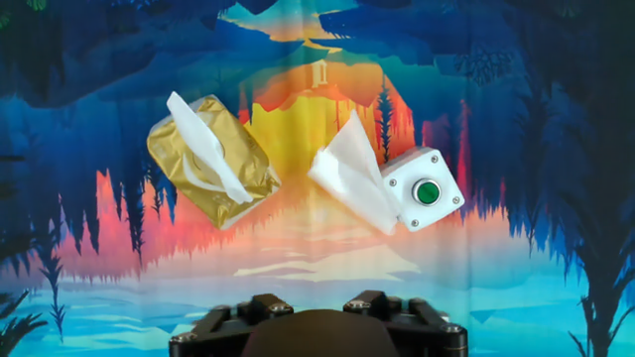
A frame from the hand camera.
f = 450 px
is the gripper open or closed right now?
it looks open, with a gap between its two fingers.
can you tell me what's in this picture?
a gold tissue packet, a loose white tissue and a white box with a green button are lying on a colorful landscape-print cloth, with a black gripper at the bottom edge.
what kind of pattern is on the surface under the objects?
a colorful painted-style landscape with trees
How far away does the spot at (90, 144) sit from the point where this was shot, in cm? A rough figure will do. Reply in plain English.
The camera is 53 centimeters from the spot at (90, 144).
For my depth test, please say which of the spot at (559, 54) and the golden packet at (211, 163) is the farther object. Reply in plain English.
I'd go with the spot at (559, 54).
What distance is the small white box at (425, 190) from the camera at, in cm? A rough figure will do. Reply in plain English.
It's 48 centimeters away.
